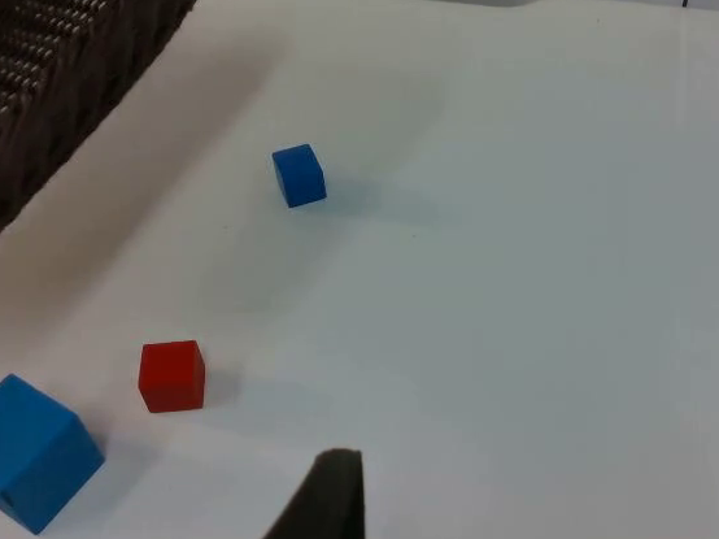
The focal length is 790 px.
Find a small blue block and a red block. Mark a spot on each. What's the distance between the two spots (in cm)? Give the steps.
Small blue block: at (43, 455), depth: about 38.2 cm
Red block: at (173, 373), depth: about 42.8 cm
Gap across the image: about 5.9 cm
Depth gap = 42.8 - 38.2 = 4.6 cm
Distance = sqrt(gap across the image^2 + depth gap^2) = sqrt(5.9^2 + 4.6^2) = 7.5 cm
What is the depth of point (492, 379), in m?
0.456
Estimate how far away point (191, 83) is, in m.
0.648
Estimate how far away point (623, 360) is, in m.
0.463
